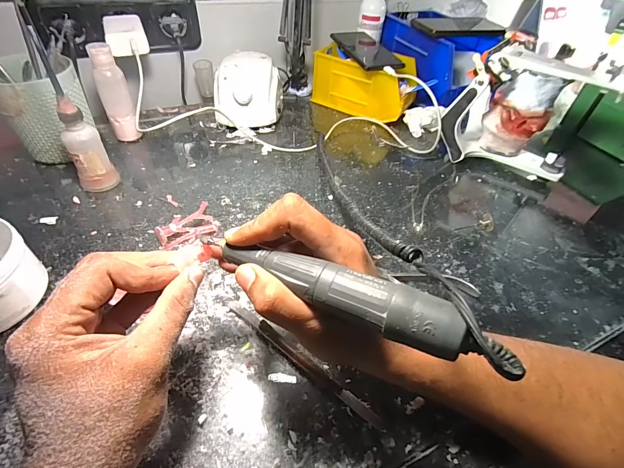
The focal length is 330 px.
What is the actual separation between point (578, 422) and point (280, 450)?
197 millimetres

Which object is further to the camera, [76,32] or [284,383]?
[76,32]

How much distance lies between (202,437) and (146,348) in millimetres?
107

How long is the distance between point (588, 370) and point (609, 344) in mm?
137

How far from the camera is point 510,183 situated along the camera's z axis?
0.492 meters

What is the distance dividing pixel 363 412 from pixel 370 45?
66.0 cm

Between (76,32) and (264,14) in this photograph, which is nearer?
(76,32)

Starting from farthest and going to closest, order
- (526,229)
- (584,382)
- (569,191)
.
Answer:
(569,191)
(526,229)
(584,382)

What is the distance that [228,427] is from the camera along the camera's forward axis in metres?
0.243

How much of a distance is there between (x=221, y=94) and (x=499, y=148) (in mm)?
429

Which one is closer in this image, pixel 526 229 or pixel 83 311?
pixel 83 311

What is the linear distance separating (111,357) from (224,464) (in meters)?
0.121

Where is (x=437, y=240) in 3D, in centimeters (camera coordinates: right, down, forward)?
(15.1, 0.8, 39.5)

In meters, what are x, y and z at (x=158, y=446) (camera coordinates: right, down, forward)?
(-0.108, 0.150, 0.231)

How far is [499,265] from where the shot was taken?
14.71 inches

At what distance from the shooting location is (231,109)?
51.3 cm

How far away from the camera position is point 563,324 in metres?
0.326

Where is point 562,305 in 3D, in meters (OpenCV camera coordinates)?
(0.259, 0.074, 0.341)

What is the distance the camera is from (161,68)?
54.6 centimetres

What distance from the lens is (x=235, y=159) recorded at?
480 mm

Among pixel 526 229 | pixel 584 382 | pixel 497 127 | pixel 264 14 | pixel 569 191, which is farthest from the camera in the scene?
pixel 569 191

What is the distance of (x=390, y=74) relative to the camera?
51.8cm

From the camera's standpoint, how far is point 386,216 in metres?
0.418
